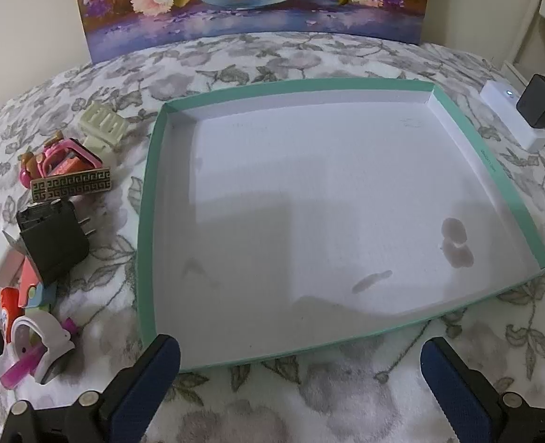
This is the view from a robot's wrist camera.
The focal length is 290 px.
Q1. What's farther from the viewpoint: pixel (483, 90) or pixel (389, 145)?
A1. pixel (483, 90)

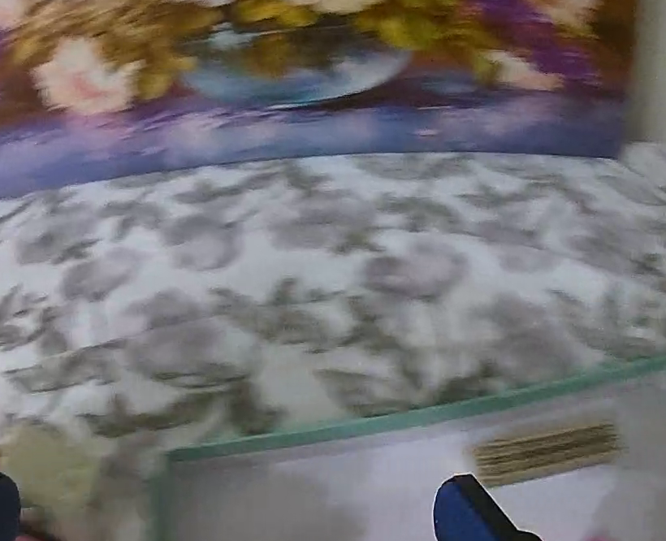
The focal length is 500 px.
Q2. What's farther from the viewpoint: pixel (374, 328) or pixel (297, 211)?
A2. pixel (297, 211)

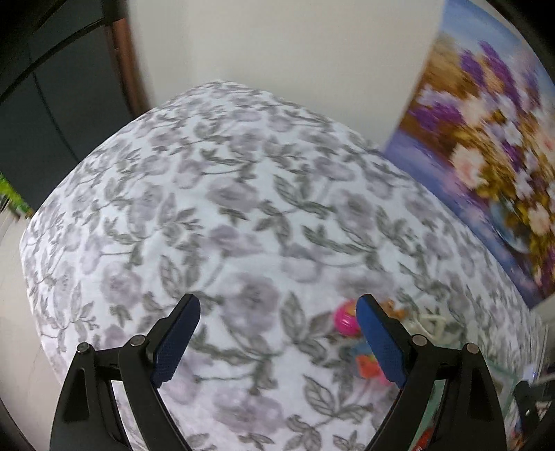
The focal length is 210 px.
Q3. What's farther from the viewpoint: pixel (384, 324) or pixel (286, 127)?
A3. pixel (286, 127)

